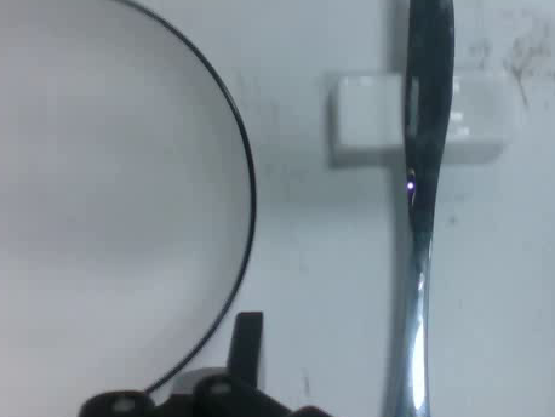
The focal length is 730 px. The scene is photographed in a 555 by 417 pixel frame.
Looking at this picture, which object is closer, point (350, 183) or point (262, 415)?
point (262, 415)

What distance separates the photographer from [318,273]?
0.307 m

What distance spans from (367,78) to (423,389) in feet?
0.425

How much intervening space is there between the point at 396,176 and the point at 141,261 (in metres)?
0.113

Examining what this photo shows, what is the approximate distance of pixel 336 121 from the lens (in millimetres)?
299

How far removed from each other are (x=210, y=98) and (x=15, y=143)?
84mm

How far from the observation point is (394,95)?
296 millimetres

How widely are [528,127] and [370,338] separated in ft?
0.363

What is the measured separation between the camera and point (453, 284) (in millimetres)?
304

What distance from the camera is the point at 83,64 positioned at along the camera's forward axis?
312mm

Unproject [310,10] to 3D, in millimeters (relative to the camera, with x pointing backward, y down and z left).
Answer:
(-315, -85, -14)

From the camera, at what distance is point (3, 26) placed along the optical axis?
304mm

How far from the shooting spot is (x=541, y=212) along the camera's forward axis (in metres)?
0.304

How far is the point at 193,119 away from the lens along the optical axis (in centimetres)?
31.2

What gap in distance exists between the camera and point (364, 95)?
29.6 centimetres

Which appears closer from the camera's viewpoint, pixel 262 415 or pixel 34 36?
pixel 262 415

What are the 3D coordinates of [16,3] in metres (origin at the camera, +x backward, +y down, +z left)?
(-0.300, -0.083, 0.105)

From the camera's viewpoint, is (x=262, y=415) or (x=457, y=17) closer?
(x=262, y=415)

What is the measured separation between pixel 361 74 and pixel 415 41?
0.026 meters

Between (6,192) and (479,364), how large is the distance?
20.9 centimetres

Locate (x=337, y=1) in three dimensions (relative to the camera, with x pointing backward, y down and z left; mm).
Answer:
(-315, -89, -26)
